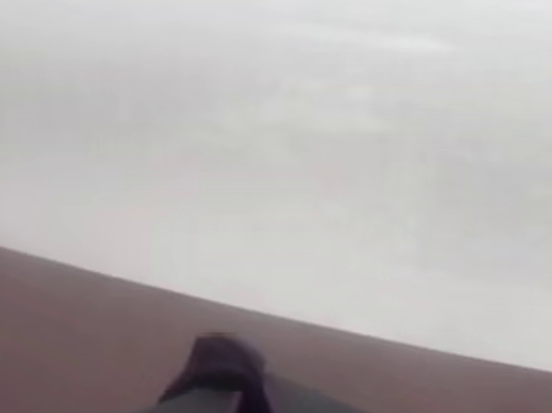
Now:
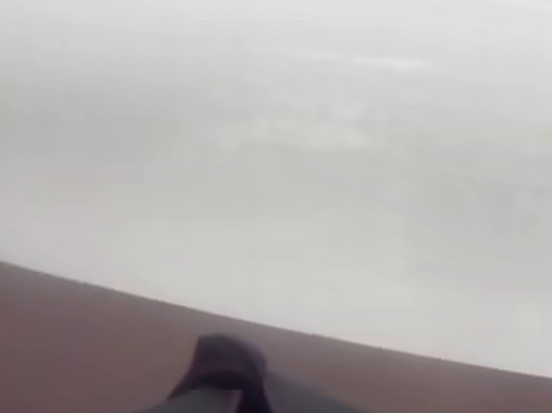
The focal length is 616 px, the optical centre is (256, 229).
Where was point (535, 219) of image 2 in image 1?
[549, 209]
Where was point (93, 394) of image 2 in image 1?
[92, 386]
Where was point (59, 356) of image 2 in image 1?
[58, 347]
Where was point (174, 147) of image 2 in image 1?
[178, 132]
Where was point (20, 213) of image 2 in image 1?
[22, 199]
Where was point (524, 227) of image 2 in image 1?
[537, 218]
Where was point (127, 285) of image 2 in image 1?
[131, 272]
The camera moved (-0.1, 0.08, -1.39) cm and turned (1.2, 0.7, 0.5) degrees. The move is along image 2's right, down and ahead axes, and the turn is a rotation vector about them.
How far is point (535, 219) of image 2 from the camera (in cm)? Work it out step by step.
In image 1: (549, 209)
Lens distortion: too large to triangulate
Depth ~ 44.5 cm
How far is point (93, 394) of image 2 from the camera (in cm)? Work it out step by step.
In image 1: (92, 386)
Lens distortion: too large to triangulate
Depth ~ 36.0 cm
